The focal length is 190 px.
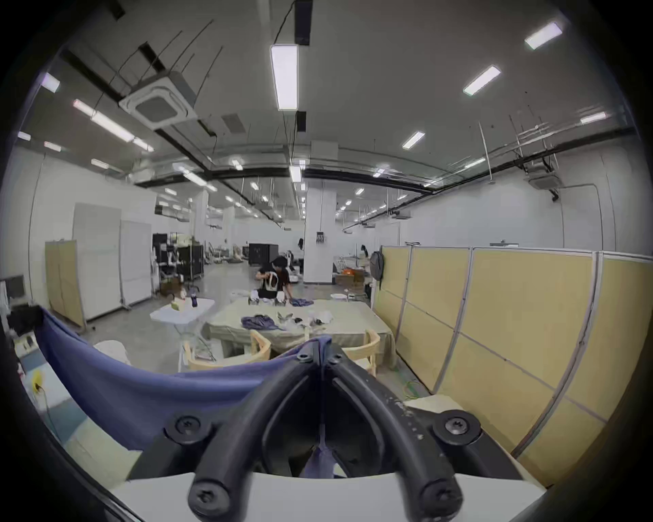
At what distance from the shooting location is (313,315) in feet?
7.020

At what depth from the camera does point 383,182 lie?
20.113ft

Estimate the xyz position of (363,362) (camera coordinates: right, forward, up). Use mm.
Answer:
(291, 1381, -800)

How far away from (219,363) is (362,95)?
5.805 metres

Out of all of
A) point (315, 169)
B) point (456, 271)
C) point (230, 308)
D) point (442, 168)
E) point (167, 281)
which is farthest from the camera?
point (442, 168)

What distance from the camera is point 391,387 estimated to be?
158.8 cm

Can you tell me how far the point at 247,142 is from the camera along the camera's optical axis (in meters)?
5.914

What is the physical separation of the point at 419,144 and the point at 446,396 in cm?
749.1

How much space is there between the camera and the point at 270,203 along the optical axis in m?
7.781

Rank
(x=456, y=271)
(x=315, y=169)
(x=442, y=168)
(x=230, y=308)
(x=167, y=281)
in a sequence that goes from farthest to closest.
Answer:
(x=442, y=168)
(x=315, y=169)
(x=167, y=281)
(x=230, y=308)
(x=456, y=271)

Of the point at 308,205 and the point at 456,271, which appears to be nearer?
the point at 456,271

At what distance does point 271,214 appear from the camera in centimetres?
778.0

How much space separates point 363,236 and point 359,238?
220mm

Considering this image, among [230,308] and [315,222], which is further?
[315,222]

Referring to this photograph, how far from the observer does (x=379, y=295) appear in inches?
121.13

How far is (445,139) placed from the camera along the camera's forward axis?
16.119 feet

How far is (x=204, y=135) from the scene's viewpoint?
16.349ft

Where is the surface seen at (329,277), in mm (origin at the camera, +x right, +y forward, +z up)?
(96, 6832, -555)

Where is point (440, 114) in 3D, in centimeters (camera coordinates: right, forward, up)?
(323.0, 378.6, 416.6)

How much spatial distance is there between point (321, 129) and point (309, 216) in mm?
3085

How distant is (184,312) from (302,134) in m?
6.633

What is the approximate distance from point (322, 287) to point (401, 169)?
5.825m

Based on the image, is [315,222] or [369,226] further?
[369,226]
